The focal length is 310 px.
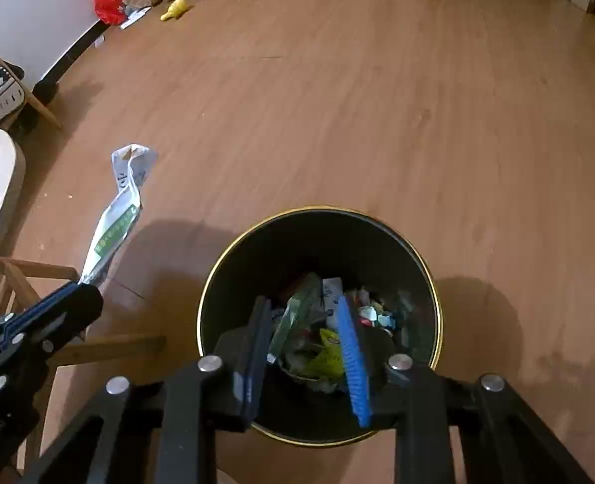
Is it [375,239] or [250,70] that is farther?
[250,70]

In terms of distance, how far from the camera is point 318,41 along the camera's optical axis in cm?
81.8

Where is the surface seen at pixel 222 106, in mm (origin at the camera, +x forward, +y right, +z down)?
(771, -209, -371)

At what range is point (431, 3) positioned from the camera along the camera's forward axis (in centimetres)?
83.4

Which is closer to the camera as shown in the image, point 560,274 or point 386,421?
point 386,421

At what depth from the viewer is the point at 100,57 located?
122.3cm

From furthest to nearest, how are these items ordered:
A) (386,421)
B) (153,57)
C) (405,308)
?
(153,57) > (405,308) > (386,421)

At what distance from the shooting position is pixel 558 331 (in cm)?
41.0

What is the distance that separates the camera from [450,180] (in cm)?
56.3

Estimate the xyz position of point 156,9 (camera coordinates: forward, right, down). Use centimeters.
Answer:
(133.2, -88.3, -141.4)

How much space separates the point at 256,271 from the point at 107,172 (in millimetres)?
704

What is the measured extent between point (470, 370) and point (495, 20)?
1197 mm

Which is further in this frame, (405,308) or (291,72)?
(291,72)

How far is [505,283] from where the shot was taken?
469 mm

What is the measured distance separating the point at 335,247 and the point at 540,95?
805mm

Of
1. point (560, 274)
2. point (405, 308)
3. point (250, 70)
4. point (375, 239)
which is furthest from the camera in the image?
point (250, 70)

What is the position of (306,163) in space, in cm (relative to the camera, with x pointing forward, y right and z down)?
(64.0, 2.0, -16.6)

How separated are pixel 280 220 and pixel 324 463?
418 mm

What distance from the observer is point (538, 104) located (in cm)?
59.0

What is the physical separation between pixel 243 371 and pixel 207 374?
1.0 cm

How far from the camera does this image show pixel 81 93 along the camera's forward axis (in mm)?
1093

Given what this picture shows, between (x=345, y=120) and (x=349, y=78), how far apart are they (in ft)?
0.531

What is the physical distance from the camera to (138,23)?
129.4cm
